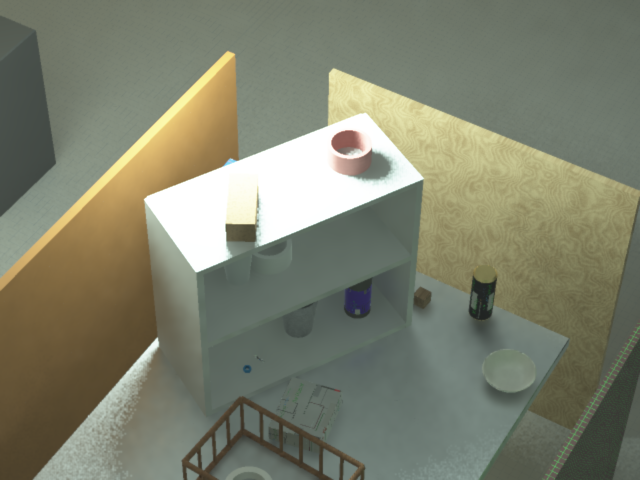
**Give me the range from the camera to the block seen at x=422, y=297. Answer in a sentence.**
The camera is separated from the block seen at x=422, y=297 by 3.52 metres.

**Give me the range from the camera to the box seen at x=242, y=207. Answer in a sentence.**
The camera is separated from the box seen at x=242, y=207 by 3.05 metres.

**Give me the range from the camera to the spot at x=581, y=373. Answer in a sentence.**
The camera is separated from the spot at x=581, y=373 by 3.99 metres.

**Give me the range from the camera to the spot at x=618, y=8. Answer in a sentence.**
The camera is separated from the spot at x=618, y=8 by 5.38 metres.

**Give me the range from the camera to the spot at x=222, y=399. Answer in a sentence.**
The camera is separated from the spot at x=222, y=399 by 3.34 metres.

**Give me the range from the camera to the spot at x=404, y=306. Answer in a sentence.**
The camera is separated from the spot at x=404, y=306 by 3.47 metres.

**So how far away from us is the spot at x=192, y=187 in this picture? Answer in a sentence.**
The spot at x=192, y=187 appears at a camera distance of 3.15 metres.

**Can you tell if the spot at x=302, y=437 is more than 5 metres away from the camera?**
no

